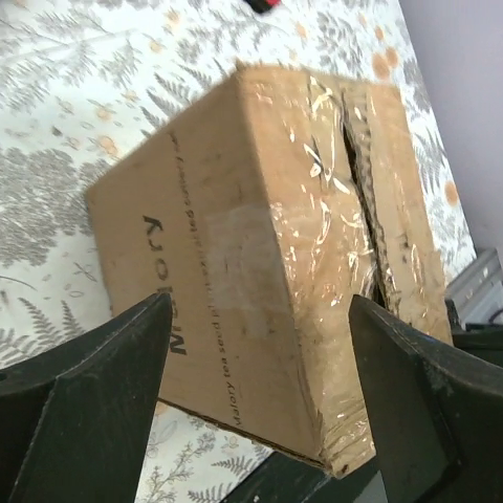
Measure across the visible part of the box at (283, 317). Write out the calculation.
Real span ~ 15.6 cm
Edge pixels: (226, 79), (319, 465)
Apparent span = sqrt((319 - 226)**2 + (465 - 79)**2) = 397 px
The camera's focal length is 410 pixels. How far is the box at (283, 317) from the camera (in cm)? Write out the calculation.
Distance from the camera = focal length * real span / apparent span = 410 * 15.6 / 397 = 16.1 cm
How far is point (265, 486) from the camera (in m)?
0.396
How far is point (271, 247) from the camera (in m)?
0.157
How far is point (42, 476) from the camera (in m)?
0.067
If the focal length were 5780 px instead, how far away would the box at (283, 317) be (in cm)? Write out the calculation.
Distance from the camera = focal length * real span / apparent span = 5780 * 15.6 / 397 = 227.1 cm
